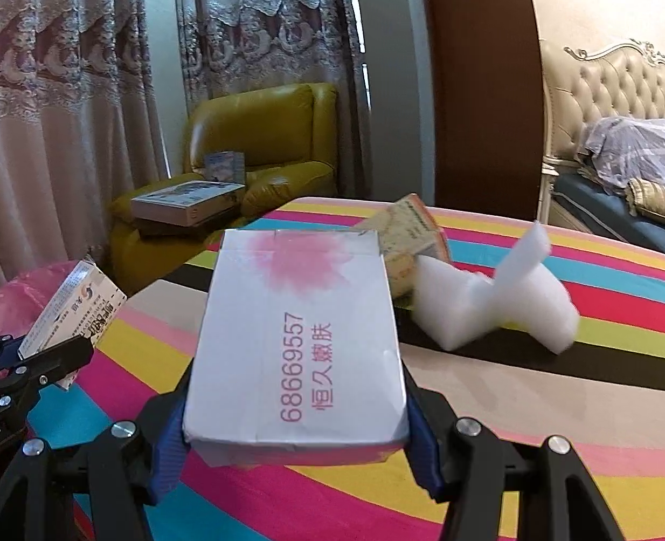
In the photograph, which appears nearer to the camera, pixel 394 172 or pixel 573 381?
pixel 573 381

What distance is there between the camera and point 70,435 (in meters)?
0.170

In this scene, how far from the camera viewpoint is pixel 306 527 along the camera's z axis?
13.2 cm

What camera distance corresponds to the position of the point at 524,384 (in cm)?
20.1

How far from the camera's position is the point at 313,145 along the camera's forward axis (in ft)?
4.860

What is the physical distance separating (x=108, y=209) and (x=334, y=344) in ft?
5.276

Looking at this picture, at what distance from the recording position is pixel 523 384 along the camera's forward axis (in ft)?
0.658

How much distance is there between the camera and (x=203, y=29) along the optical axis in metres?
1.509

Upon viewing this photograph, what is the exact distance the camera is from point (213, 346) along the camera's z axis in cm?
9.8

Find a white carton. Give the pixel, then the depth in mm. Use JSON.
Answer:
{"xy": [298, 341], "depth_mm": 102}

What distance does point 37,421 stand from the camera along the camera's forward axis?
0.571 ft

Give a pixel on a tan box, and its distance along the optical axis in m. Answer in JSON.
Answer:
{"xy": [411, 244], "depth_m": 0.244}

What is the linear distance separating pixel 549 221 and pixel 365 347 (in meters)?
1.917

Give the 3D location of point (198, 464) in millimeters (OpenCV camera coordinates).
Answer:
(-79, 118, 165)

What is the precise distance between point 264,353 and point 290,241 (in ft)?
0.162

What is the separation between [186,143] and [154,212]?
0.788 meters

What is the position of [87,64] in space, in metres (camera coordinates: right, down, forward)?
(-1.053, -0.942, 0.963)

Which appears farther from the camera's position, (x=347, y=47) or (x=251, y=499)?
(x=347, y=47)

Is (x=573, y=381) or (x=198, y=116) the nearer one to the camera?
(x=573, y=381)
